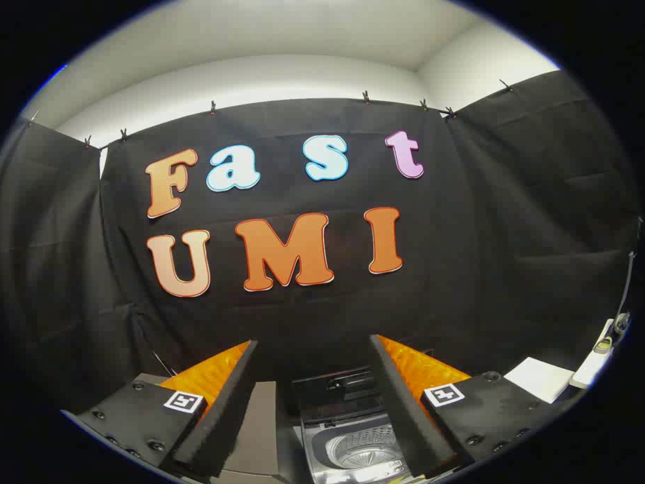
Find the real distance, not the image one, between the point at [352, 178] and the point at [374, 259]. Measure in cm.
roughly 42.0 centimeters
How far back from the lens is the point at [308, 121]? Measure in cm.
roughly 95.4 centimeters
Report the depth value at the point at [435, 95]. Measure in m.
roughly 1.114 meters
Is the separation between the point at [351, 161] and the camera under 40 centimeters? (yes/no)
no
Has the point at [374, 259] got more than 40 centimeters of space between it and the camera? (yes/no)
yes
